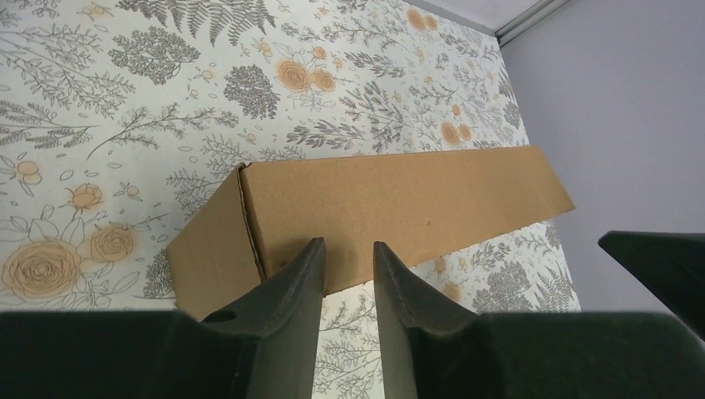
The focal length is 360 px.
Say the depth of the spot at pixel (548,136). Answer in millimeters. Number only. 728
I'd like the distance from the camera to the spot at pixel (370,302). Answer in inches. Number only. 15.0
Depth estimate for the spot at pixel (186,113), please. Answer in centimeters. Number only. 32.2
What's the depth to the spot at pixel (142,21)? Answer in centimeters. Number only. 32.2
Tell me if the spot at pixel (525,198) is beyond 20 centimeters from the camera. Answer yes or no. yes
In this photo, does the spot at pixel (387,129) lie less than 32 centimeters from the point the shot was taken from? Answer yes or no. no
